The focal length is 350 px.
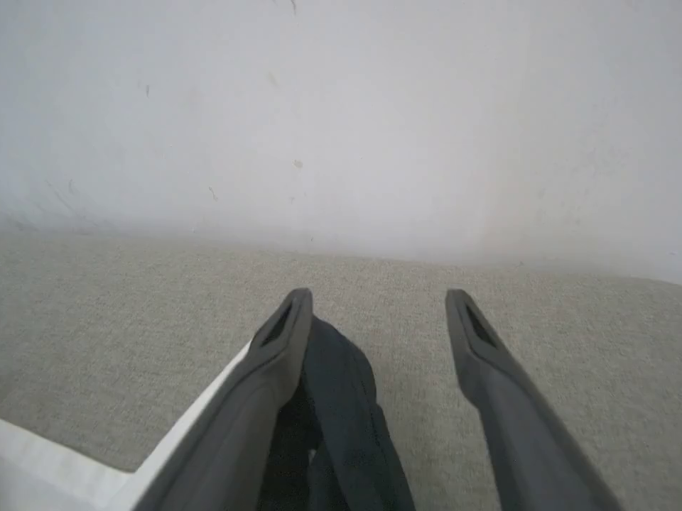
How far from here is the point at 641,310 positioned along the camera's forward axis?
270mm

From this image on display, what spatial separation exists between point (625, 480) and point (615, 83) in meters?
0.299

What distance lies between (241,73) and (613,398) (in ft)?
1.353

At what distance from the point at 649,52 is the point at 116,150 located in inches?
22.46

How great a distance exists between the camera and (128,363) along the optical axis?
259mm

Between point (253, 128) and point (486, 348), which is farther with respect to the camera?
point (253, 128)

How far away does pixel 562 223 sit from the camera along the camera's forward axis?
0.373 m

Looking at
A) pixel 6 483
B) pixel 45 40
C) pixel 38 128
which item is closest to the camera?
pixel 6 483

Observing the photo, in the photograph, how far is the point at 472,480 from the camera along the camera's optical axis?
0.588ft

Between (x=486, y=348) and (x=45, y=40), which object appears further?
(x=45, y=40)

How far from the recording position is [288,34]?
31.6 centimetres

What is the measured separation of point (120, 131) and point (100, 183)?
0.108m

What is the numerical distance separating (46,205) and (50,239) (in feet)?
0.672

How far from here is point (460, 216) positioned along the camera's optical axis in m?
0.400

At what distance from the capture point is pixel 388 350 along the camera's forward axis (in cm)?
25.0

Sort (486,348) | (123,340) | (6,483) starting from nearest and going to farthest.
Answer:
1. (486,348)
2. (6,483)
3. (123,340)

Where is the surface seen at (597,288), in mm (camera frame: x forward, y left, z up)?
(295, -234, -30)

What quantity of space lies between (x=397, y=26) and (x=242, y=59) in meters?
0.151

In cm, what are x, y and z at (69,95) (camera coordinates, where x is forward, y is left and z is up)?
(42.2, 31.1, 18.4)

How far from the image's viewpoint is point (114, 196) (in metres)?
0.523

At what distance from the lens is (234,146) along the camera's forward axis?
0.413m

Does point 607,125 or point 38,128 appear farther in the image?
point 38,128

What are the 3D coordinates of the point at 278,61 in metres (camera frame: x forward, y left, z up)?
(0.335, 0.059, 0.183)
